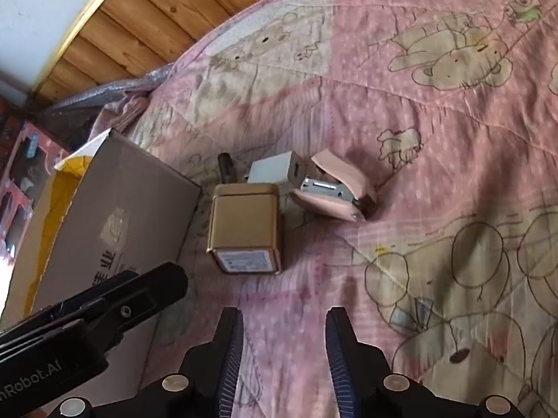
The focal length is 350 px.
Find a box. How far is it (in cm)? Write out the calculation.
Position in the image: (244, 225)
Endpoints: (244, 183), (244, 273)
Size in pixels = 273 − 183 = 90 px
Actual size ≈ 6.3 cm
Depth = focal length × actual size ÷ size in pixels = 350 × 6.3 ÷ 90 = 24.5 cm
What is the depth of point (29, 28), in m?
0.50
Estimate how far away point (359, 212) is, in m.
0.22
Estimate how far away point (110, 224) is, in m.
0.28
